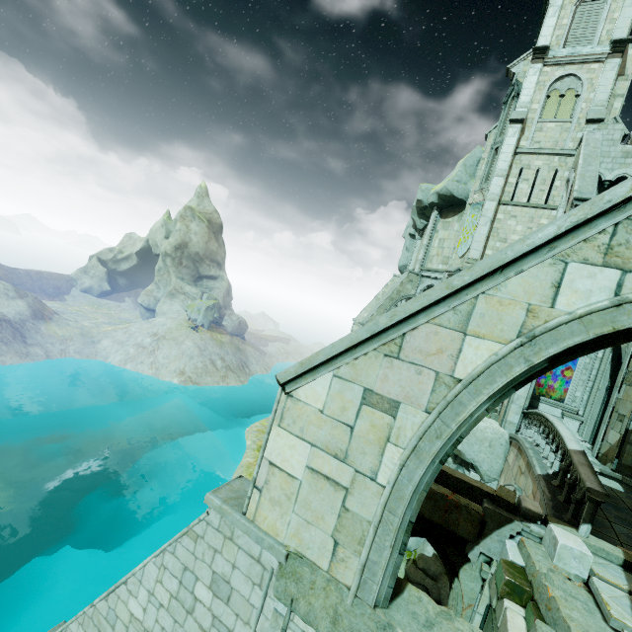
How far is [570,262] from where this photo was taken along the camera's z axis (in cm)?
341

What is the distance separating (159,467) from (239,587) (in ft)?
96.7

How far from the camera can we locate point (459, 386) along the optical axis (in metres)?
3.71

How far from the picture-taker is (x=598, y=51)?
773 inches

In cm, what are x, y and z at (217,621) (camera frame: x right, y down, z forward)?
(-154, 478, 494)

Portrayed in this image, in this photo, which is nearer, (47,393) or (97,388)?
(47,393)

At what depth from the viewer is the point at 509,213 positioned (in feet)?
69.1

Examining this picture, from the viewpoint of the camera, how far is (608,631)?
183 inches

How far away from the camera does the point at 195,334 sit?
51.4m

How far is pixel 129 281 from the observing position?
232 feet

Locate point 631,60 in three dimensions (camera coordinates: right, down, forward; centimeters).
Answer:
(1949, -1576, 1952)

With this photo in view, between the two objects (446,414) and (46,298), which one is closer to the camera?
(446,414)

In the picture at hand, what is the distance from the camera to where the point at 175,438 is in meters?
36.2

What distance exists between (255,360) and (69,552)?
46117mm

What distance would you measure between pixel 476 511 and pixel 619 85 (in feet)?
89.4

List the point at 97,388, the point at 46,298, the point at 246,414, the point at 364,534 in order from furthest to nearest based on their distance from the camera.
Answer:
the point at 46,298 > the point at 246,414 > the point at 97,388 > the point at 364,534

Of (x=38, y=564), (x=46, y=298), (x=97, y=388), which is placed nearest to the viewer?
(x=38, y=564)

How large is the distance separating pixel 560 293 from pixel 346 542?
13.2ft

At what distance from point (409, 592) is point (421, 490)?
1.70 m

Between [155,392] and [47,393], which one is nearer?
[47,393]

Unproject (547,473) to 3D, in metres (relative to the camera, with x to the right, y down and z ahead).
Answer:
(6.58, 4.48, 8.98)

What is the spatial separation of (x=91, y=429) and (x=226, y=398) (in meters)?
17.3

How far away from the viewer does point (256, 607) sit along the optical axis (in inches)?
183
